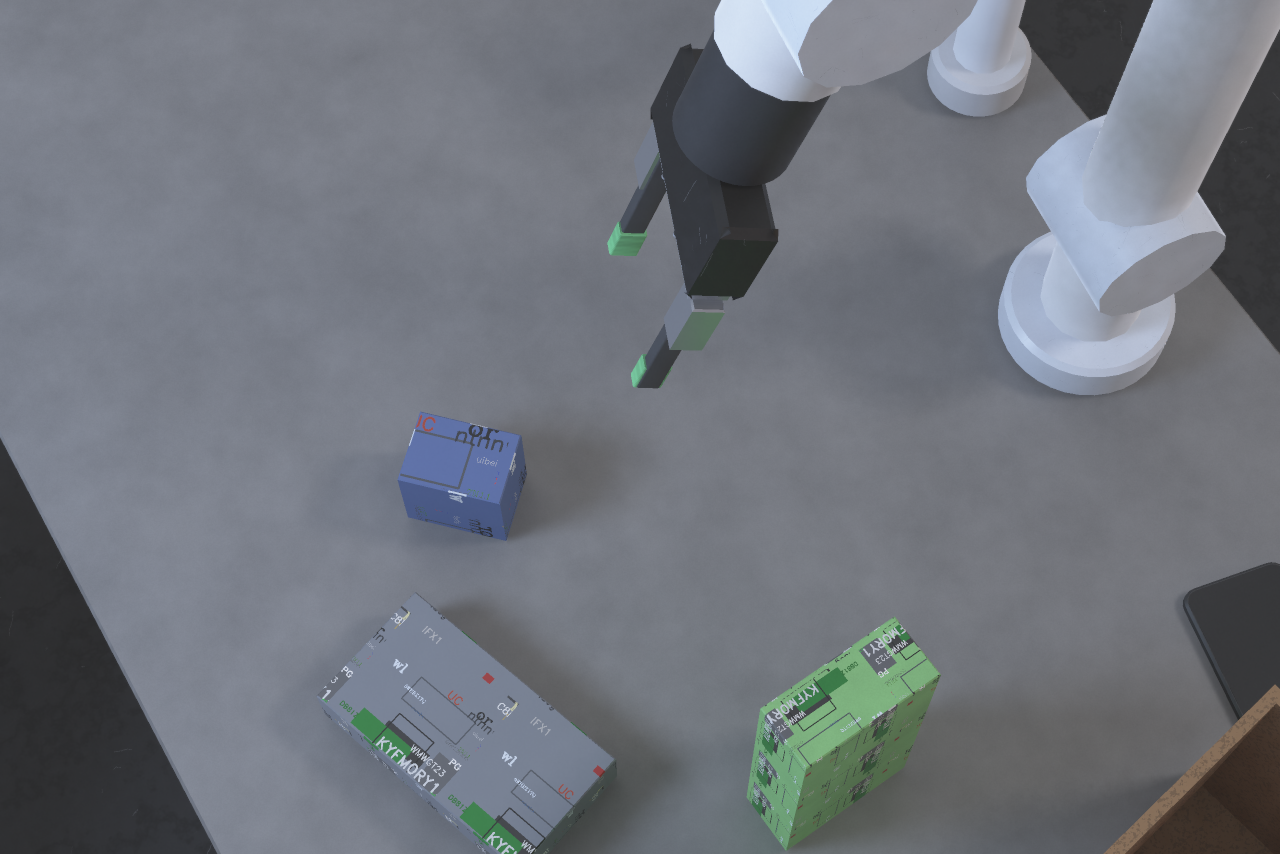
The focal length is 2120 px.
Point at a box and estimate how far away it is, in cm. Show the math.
Pixel: (463, 476)
Endpoints: (404, 461), (521, 490)
Apparent size = √((521 − 404)² + (490 − 461)²) = 121 px
Physical size ≈ 7.8 cm
Distance = focal length × physical size / apparent size = 2120 × 7.8 / 121 = 136.7 cm
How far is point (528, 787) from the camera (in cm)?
123.7
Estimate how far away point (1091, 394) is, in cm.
137.6
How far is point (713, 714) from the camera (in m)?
1.29
